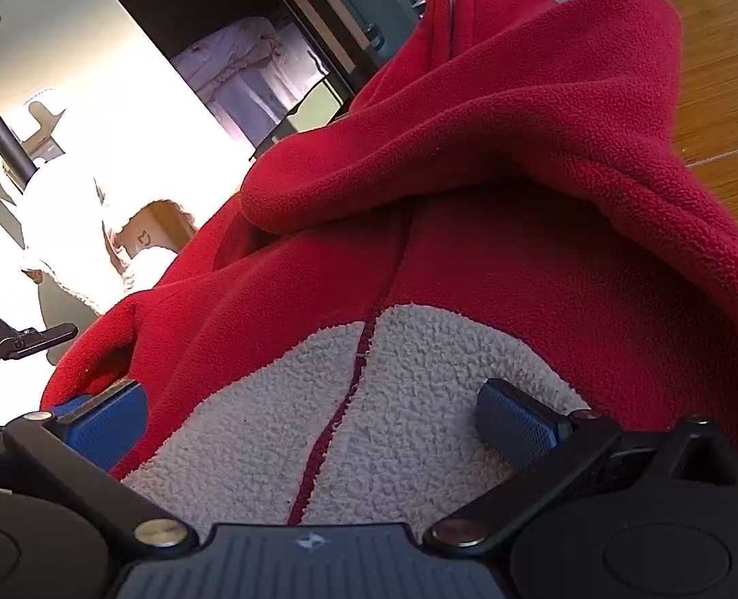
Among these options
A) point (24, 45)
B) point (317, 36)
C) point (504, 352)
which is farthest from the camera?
point (317, 36)

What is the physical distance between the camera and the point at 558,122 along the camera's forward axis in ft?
0.482

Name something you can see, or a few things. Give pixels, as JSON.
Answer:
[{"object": "jacket", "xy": [476, 225]}, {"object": "cream fleece panel", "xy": [374, 415]}]

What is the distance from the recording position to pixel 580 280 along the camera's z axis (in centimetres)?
15.2

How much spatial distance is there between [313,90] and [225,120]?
672mm

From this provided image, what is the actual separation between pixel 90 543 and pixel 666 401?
0.429 feet

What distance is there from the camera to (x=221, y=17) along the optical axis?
176.8 cm

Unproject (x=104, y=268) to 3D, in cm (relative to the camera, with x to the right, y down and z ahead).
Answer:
(-26.7, -2.9, 46.4)

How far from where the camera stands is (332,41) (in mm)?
1551

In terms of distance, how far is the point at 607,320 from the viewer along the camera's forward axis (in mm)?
139

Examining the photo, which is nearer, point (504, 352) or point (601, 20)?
point (504, 352)

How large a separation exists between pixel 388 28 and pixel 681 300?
2.272 m

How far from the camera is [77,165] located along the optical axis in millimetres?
445

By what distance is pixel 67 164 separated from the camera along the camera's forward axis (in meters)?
0.451

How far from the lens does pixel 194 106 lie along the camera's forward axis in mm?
893

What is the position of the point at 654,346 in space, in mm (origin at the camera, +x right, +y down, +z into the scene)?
(81, 14, 127)

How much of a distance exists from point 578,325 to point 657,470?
76 millimetres

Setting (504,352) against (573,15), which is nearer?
(504,352)
